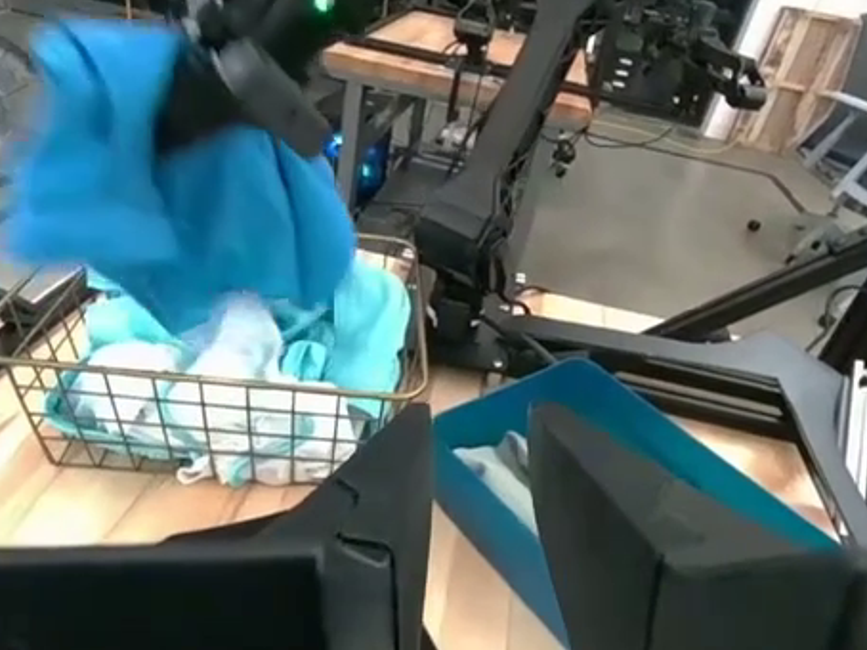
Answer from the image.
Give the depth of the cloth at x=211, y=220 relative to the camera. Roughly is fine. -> Approx. 0.39 metres
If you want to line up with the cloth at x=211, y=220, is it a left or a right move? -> Left
